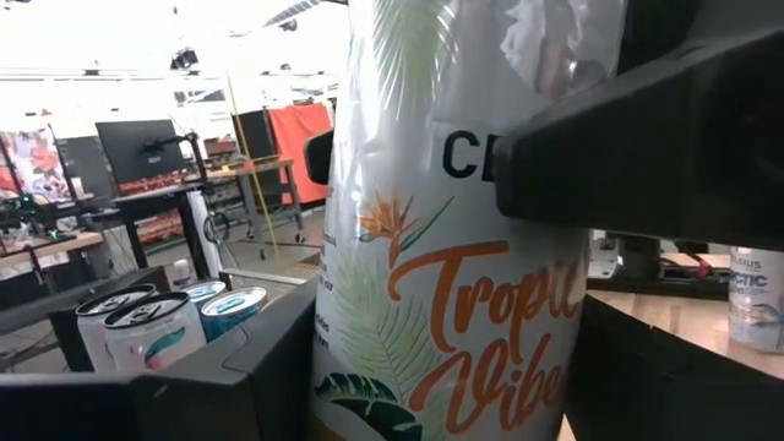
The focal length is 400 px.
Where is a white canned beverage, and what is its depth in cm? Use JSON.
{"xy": [453, 286], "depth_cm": 6.6}
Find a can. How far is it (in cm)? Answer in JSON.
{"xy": [153, 330], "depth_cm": 25.9}
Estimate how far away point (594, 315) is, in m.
0.080
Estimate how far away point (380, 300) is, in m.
0.068
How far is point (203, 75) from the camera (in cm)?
482.7
